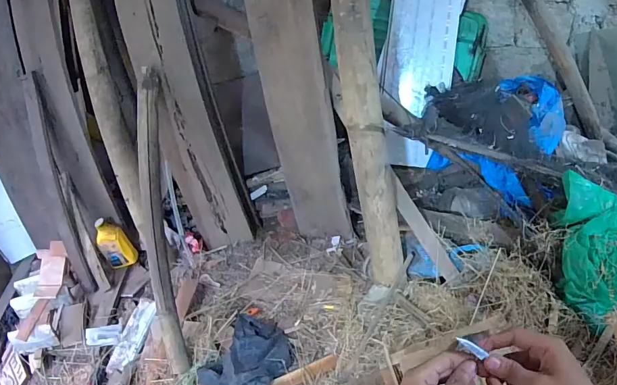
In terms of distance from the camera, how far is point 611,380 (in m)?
0.65

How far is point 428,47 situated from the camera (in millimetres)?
1212

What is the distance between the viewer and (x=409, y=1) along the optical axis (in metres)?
1.20

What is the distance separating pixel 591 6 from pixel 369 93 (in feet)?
3.23

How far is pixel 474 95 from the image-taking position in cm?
107.2

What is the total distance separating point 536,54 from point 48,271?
1922 millimetres

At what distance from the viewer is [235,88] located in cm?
143.9

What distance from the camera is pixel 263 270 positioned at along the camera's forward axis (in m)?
1.24

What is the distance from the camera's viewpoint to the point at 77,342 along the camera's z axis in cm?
117.4

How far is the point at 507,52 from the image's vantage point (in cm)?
133.8

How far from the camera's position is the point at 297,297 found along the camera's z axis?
1.12m

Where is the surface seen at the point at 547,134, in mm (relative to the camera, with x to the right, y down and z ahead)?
(698, -200, 1100)

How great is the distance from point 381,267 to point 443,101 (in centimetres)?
49.2

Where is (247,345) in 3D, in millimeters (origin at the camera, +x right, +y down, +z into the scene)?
(-164, 366, 984)

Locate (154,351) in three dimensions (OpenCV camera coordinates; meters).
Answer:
(-0.469, 0.422, 1.085)
